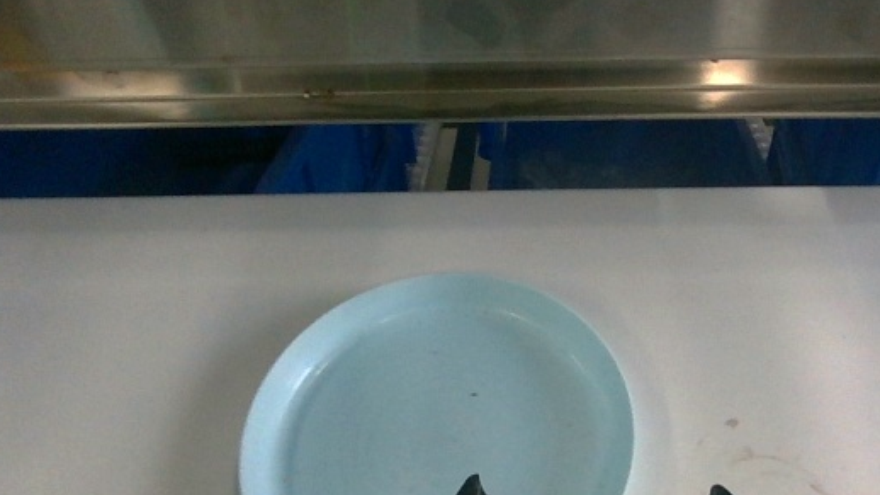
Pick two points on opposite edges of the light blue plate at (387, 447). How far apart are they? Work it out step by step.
Real size ≈ 18.2 cm
Edge pixels: (241, 458), (631, 430)
Apparent size = √((631 - 241)² + (458 - 430)²) = 391 px
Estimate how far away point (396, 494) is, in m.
0.320
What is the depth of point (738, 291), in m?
0.396
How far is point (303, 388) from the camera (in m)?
0.346
